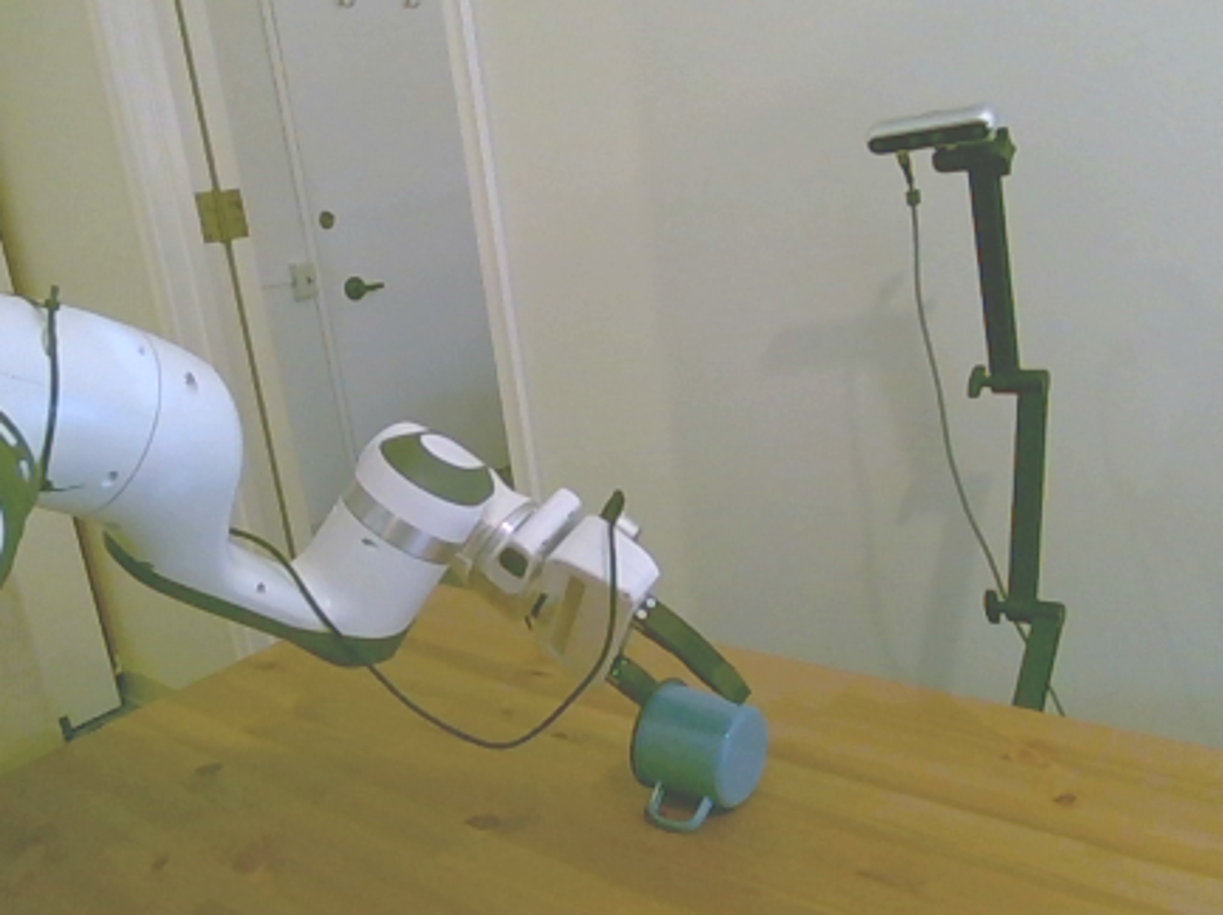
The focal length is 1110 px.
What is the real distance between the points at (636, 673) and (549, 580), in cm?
12.7
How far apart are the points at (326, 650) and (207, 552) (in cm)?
14.8
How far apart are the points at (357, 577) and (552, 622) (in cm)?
18.2
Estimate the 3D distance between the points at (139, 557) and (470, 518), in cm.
23.0
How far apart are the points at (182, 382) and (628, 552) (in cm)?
33.1
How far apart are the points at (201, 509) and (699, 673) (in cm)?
37.0
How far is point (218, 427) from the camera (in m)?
0.626
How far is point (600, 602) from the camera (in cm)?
81.7
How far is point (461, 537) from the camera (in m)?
0.802
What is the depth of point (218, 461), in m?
0.631
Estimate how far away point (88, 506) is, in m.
0.600
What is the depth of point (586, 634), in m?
0.867
